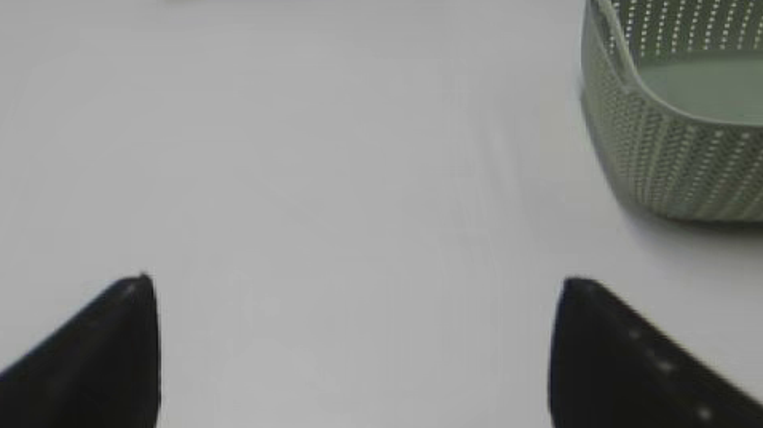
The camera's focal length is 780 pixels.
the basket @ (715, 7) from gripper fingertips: 44.6 cm
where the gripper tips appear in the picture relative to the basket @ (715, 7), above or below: below
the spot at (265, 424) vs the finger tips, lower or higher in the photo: lower
